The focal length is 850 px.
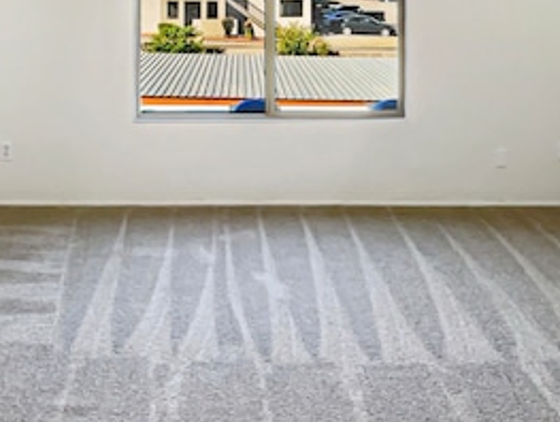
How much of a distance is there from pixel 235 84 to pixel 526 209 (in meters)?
2.17

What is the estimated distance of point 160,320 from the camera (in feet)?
12.5

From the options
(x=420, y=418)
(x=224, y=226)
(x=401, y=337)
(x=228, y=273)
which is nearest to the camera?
(x=420, y=418)

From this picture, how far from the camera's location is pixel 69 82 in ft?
18.6

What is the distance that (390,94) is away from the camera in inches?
235

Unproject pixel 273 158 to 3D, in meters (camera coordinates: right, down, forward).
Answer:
(-0.05, -0.37, 5.87)

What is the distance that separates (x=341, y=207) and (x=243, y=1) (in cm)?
158

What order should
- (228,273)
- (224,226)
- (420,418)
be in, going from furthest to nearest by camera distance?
(224,226) → (228,273) → (420,418)

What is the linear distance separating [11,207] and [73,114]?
2.49 feet

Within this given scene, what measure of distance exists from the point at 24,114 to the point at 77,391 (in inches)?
121

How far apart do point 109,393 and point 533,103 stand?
12.8 feet

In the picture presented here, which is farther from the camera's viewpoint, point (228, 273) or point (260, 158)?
point (260, 158)

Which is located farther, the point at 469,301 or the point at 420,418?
the point at 469,301

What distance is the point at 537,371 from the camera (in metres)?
3.35

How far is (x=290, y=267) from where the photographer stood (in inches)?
181

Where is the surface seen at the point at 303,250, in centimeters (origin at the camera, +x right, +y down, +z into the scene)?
(13, 22, 490)

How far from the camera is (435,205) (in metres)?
5.93

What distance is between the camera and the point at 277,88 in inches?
233

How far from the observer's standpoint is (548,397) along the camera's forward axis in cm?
314

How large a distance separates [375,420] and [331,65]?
3.47m

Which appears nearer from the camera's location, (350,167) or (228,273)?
(228,273)

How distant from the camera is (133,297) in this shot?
411 centimetres

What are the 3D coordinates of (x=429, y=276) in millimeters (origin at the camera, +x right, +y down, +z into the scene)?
(761, 325, 4477)
